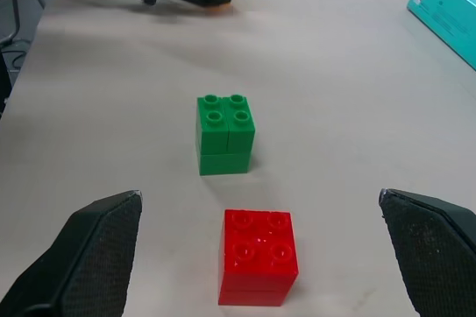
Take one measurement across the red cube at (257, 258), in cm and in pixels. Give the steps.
Actual size ≈ 4.2 cm
Edge pixels: (257, 305), (259, 211)
Apparent size = √((259 − 257)² + (305 − 211)²) = 94 px
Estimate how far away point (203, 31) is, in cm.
32.2
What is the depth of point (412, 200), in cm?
8.6
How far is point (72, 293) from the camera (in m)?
0.059
